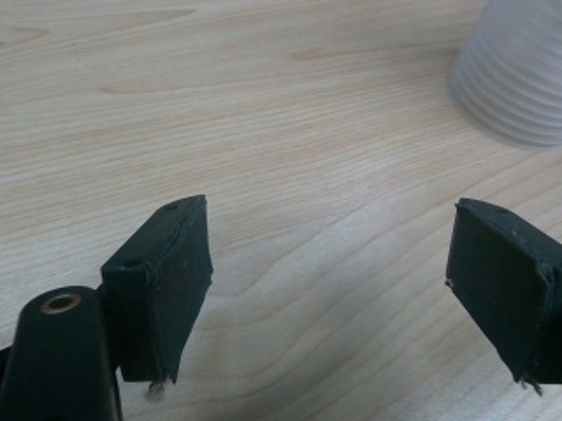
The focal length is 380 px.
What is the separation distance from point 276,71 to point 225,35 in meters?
0.04

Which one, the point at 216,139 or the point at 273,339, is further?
the point at 216,139

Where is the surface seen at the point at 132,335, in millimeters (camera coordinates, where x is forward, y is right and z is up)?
(69, -26, -22)

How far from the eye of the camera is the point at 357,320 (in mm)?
120

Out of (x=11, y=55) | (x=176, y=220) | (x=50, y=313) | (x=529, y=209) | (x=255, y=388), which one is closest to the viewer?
(x=50, y=313)

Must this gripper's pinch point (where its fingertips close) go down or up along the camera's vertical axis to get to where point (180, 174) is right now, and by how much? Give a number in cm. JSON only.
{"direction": "up", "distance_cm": 2.1}

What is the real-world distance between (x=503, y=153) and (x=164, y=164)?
0.15 metres

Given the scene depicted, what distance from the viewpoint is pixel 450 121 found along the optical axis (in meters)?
0.18

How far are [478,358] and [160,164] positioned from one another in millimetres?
130

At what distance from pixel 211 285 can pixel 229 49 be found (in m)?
0.13

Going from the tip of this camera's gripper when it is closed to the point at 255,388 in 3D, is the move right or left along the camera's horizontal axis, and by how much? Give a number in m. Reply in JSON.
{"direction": "left", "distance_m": 0.021}

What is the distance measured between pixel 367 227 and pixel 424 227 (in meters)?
0.02

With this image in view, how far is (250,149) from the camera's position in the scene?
0.513 feet

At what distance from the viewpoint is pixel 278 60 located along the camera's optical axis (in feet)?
0.63

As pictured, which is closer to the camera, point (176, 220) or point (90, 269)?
point (176, 220)

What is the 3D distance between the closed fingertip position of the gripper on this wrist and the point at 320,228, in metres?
0.03

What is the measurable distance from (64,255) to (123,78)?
0.09 m

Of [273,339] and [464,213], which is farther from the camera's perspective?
[273,339]

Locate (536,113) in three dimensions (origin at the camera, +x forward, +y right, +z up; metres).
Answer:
(0.156, 0.108, 0.041)

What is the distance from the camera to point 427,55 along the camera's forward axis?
209 millimetres

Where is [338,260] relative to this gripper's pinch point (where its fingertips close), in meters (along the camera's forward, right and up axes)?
(0.019, 0.006, -0.010)

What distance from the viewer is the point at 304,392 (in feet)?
0.35

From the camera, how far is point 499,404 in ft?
0.36

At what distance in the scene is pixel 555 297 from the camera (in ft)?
0.21

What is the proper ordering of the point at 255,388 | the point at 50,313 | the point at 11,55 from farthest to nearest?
the point at 11,55 > the point at 255,388 > the point at 50,313

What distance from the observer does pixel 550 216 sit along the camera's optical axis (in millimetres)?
152

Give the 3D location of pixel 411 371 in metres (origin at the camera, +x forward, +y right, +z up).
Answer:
(0.113, 0.039, -0.048)
